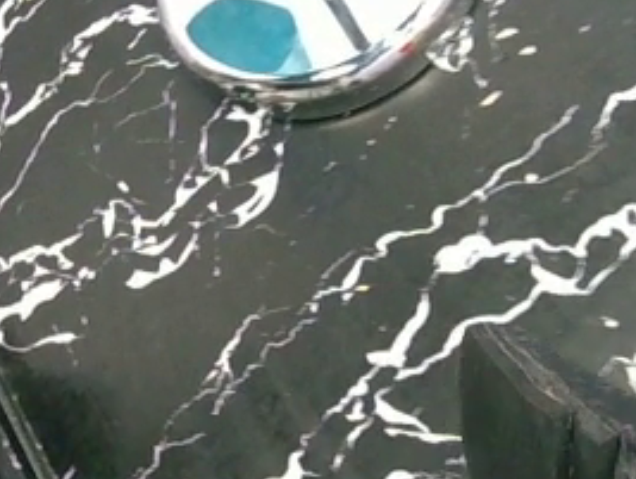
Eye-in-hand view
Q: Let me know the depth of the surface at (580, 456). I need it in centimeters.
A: 10.1 cm
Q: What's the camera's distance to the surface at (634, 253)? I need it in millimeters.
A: 333 mm
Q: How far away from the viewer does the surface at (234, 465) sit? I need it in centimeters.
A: 35.3 cm
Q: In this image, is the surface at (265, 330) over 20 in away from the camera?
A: No
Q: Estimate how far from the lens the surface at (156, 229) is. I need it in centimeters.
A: 39.6 cm
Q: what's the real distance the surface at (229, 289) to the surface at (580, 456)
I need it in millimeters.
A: 283 mm
